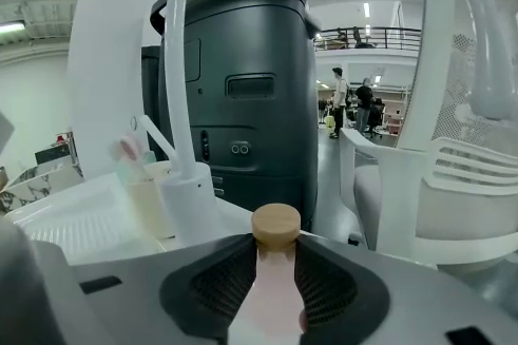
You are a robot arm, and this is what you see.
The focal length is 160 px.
The width across the round wooden cap near (x=275, y=225) works out to 0.03 m.
